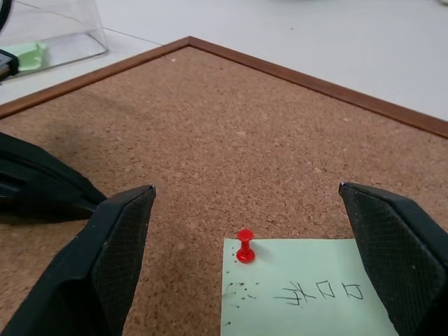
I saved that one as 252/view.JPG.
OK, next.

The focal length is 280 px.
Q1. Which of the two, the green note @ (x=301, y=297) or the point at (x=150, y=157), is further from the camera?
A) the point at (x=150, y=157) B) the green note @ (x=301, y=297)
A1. A) the point at (x=150, y=157)

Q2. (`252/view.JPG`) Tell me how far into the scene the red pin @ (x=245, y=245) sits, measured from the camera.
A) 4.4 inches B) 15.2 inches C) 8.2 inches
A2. A) 4.4 inches

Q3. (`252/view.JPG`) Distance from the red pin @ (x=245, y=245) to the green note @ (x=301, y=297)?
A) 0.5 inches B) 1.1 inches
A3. B) 1.1 inches

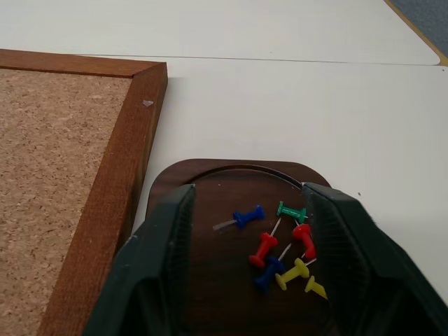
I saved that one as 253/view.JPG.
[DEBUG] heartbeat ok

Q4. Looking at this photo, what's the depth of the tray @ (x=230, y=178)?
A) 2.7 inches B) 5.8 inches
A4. B) 5.8 inches

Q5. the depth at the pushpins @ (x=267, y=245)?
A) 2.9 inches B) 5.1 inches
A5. B) 5.1 inches

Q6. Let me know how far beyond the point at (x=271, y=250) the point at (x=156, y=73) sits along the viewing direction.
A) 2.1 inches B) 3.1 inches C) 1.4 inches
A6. A) 2.1 inches

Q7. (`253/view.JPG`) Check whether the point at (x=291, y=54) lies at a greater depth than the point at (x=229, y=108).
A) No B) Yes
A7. B) Yes

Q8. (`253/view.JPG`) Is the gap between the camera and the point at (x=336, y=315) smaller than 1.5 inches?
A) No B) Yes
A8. A) No

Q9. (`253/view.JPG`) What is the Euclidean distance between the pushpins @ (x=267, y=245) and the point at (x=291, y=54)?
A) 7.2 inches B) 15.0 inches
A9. A) 7.2 inches

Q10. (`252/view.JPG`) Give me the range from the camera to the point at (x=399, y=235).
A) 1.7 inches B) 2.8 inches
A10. B) 2.8 inches

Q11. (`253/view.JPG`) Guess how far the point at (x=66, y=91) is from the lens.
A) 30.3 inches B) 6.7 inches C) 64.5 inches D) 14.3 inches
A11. B) 6.7 inches

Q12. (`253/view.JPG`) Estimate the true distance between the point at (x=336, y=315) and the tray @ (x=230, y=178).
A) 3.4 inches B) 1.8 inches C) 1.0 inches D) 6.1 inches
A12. A) 3.4 inches

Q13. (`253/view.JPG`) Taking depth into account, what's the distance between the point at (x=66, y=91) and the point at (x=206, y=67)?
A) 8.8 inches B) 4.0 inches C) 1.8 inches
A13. B) 4.0 inches

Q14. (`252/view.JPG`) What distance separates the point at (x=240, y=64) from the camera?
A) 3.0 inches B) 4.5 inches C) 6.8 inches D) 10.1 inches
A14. D) 10.1 inches

